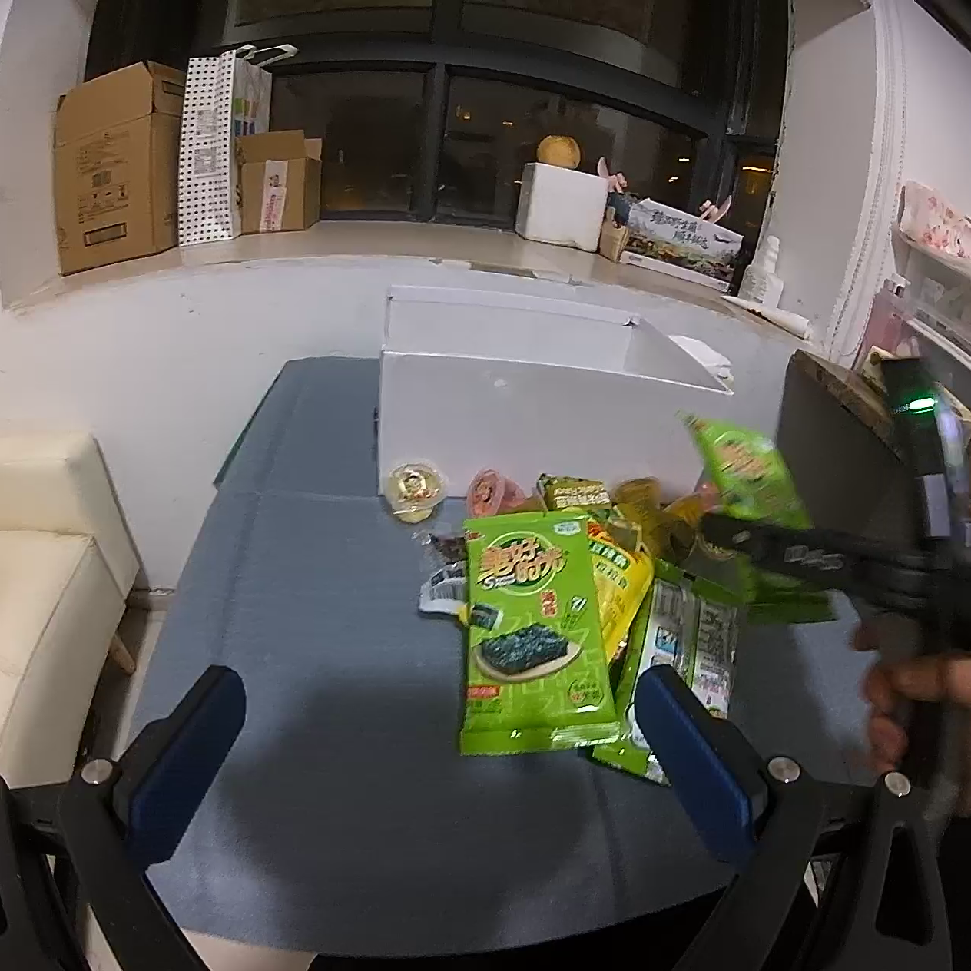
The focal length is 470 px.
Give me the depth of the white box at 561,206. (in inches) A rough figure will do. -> 31
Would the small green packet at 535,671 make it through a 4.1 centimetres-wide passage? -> no
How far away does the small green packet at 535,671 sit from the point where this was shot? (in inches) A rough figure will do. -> 9
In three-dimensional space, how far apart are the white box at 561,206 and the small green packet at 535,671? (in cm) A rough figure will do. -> 95
